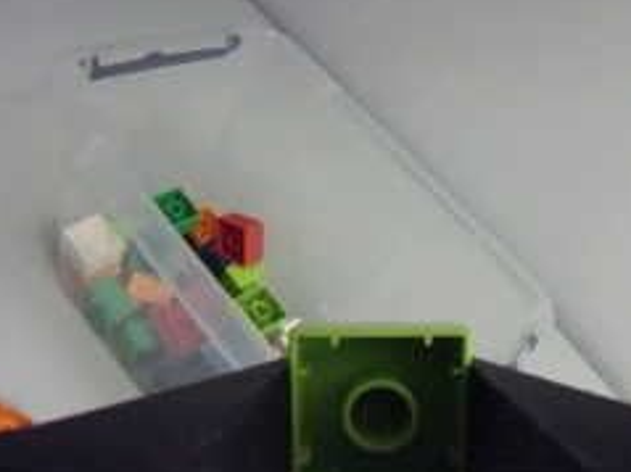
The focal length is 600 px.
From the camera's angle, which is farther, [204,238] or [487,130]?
[487,130]

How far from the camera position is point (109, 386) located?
1.240ft

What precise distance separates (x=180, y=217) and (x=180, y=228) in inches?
0.54

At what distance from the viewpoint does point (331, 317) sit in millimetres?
441

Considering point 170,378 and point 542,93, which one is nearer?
point 170,378

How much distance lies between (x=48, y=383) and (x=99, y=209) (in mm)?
130

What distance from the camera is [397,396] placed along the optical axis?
0.10 m

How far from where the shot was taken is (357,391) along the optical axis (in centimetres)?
9.5

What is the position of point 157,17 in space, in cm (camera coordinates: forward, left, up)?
(68.3, 19.9, 26.4)

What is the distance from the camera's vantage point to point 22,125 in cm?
48.4

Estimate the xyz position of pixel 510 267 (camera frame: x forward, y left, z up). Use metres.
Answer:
(0.350, -0.118, -0.020)

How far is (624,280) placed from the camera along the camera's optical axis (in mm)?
576

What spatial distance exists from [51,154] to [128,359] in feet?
0.69

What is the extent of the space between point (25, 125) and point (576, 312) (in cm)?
59.6

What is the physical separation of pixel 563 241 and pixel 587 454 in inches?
24.10

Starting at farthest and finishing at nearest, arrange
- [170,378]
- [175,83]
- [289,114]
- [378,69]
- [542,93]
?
[378,69] > [542,93] > [289,114] > [175,83] > [170,378]

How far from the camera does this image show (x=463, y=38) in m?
0.62

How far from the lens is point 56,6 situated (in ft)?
2.01

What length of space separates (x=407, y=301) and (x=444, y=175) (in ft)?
1.08

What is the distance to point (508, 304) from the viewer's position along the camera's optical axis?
1.167ft

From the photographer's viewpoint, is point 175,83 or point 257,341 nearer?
point 257,341

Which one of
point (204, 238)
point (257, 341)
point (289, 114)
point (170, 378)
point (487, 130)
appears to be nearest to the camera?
point (257, 341)

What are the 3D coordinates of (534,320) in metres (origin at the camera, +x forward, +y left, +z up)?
(0.331, -0.126, -0.050)
